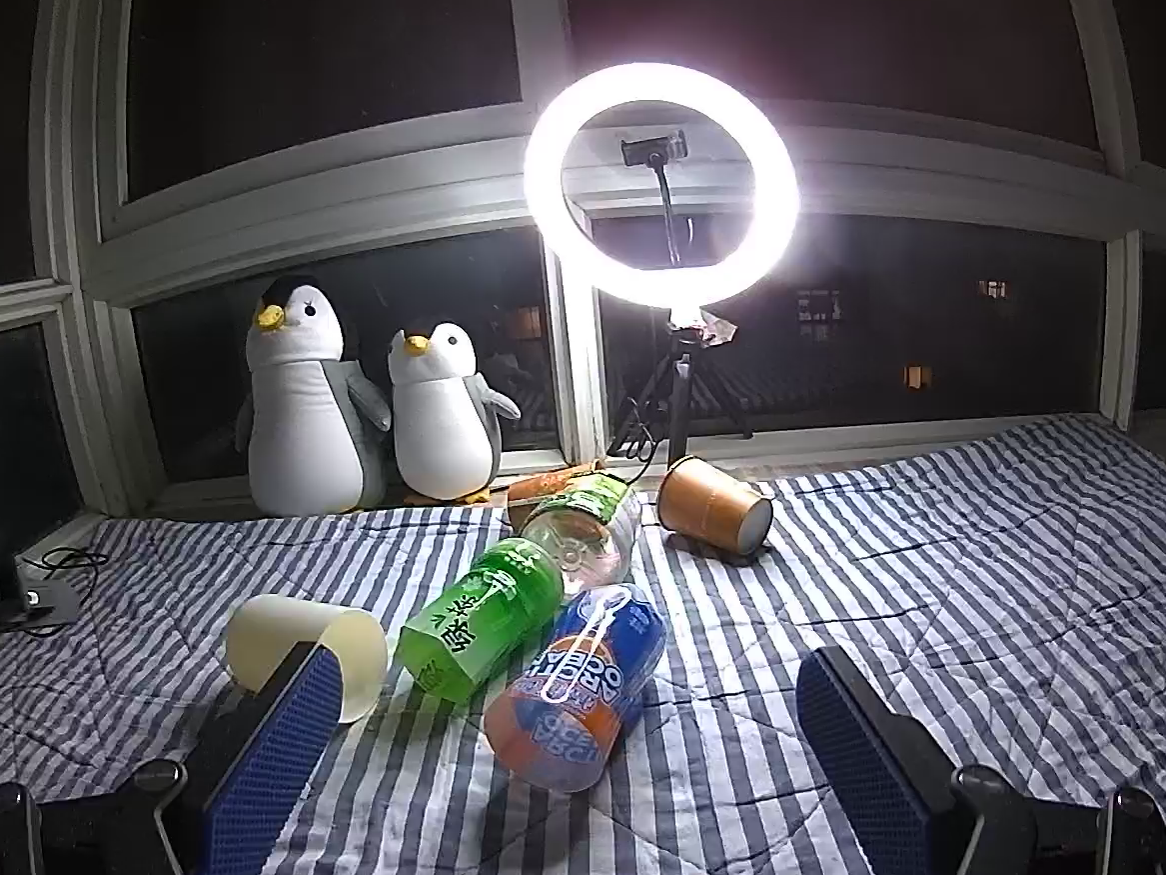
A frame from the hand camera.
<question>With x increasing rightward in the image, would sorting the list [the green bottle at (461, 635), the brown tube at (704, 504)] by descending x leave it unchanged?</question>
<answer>No</answer>
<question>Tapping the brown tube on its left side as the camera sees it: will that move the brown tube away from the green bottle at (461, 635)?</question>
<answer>Yes</answer>
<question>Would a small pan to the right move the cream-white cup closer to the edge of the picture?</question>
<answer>Yes</answer>
